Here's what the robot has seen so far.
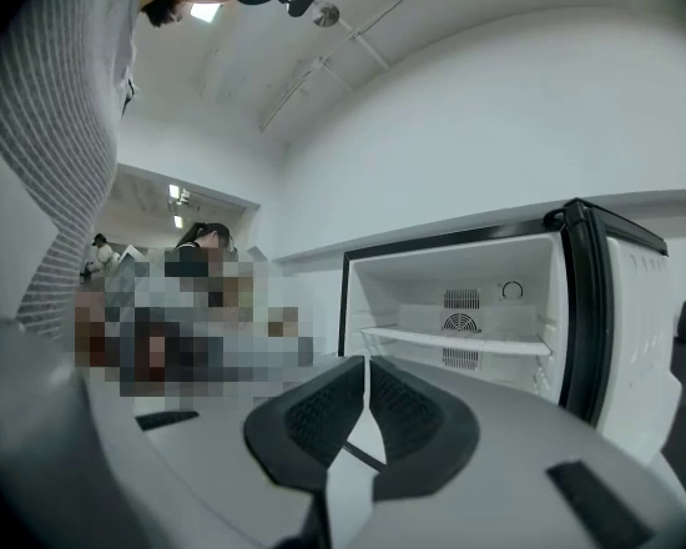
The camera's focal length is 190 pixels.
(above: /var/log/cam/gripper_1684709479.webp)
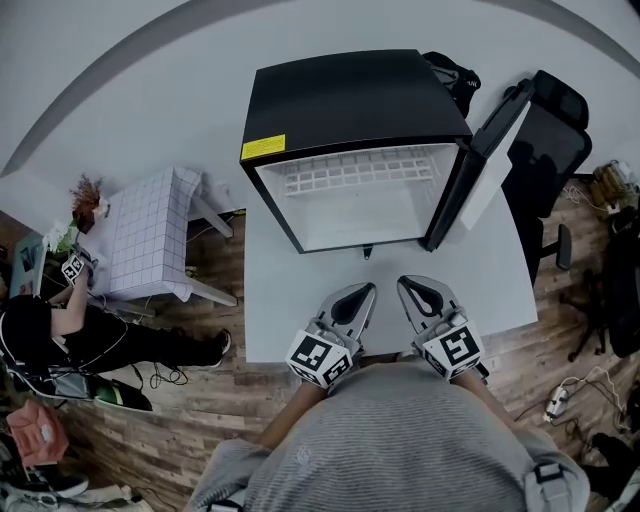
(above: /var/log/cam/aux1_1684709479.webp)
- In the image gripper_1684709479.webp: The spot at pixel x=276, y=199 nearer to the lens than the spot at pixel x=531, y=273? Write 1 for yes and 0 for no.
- 0
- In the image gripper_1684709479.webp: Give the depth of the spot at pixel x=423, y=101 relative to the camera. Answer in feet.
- ~3.0 ft
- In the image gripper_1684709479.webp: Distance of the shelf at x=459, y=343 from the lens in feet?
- ~0.9 ft
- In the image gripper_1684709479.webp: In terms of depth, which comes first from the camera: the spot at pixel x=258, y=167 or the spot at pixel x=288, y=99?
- the spot at pixel x=288, y=99
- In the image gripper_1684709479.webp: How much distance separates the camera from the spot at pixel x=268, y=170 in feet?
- ~7.6 ft
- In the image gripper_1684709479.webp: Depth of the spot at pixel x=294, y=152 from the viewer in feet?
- ~7.4 ft
